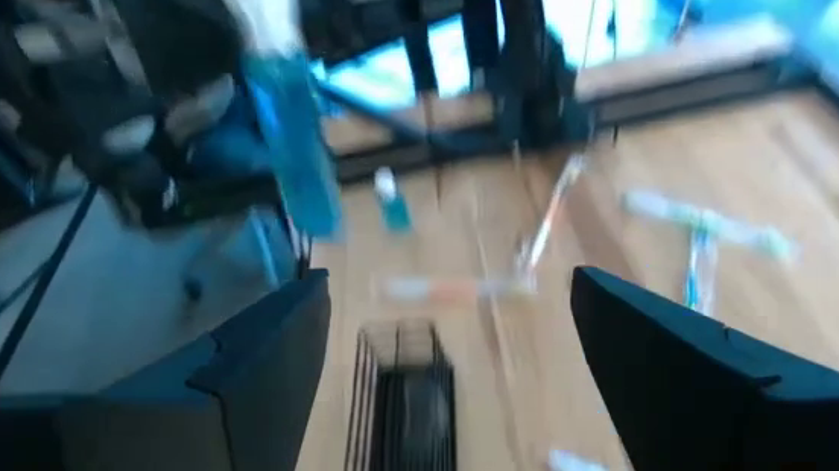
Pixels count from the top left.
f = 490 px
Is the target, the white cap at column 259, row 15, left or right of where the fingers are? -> left
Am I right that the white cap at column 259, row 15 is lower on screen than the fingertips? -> no
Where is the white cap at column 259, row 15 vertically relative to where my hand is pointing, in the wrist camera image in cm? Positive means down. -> -5.6
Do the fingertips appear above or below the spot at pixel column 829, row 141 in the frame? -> below
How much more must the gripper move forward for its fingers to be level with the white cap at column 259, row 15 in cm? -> 7.7
